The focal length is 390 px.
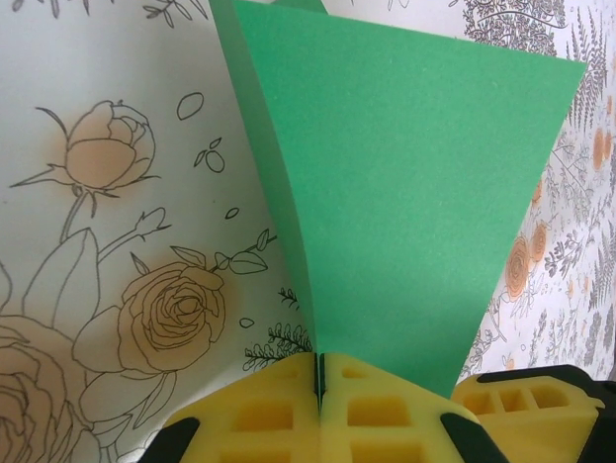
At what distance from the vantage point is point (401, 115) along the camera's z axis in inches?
3.33

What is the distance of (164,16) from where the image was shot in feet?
0.28

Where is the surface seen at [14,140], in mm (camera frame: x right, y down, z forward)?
(-52, -16, 68)

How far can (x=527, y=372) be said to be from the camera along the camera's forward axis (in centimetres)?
14.8

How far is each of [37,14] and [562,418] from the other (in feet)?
0.58

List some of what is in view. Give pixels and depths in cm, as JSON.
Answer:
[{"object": "paper", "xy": [407, 191], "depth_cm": 9.2}]

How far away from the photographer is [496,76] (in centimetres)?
8.3

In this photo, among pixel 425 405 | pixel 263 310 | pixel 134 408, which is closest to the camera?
pixel 425 405

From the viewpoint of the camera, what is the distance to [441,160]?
90 mm

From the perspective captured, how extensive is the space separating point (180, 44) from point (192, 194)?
0.03m

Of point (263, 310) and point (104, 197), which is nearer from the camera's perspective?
point (104, 197)

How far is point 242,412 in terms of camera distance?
6.9 cm

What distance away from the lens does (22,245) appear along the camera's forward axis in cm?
7.0

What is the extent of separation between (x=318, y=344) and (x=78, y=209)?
0.07 metres

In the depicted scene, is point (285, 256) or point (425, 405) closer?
point (425, 405)

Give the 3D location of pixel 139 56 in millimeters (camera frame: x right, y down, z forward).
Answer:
(-35, -37, 81)

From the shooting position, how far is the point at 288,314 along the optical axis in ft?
0.38

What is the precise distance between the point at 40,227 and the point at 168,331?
0.04m
